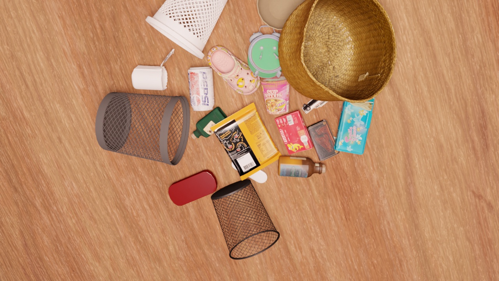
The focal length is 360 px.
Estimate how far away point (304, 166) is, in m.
1.163
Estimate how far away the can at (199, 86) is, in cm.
115.5
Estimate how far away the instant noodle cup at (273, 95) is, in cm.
114.1
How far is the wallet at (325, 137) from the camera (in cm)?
118.1
